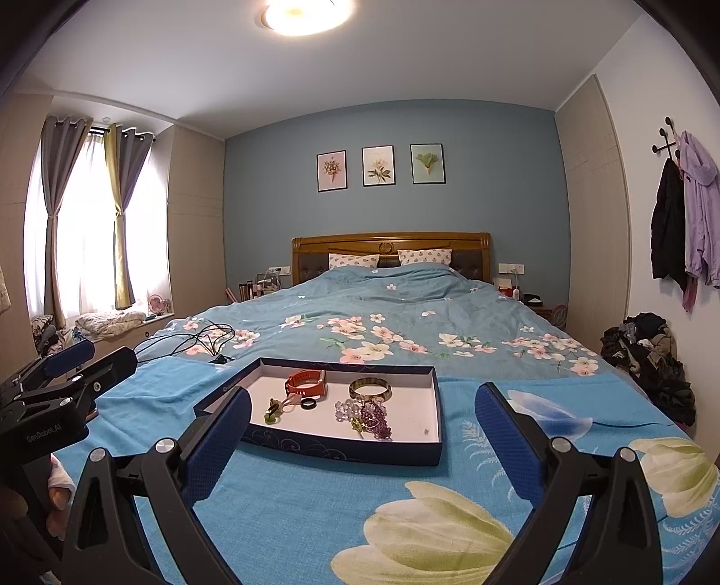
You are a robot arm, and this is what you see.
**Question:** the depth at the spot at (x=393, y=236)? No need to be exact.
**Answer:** 234 centimeters

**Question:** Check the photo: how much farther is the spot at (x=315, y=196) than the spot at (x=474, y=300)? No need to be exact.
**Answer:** 104 centimeters

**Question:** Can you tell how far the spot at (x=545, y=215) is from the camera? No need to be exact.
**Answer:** 202 centimeters

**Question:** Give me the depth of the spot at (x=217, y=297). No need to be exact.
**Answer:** 281 centimeters

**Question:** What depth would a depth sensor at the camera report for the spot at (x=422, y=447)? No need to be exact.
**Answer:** 24 centimeters

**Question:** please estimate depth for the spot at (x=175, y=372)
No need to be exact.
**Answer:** 45 centimeters

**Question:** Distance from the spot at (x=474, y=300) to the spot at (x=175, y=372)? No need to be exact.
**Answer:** 142 centimeters

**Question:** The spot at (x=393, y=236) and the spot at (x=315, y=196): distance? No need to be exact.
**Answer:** 88 centimeters

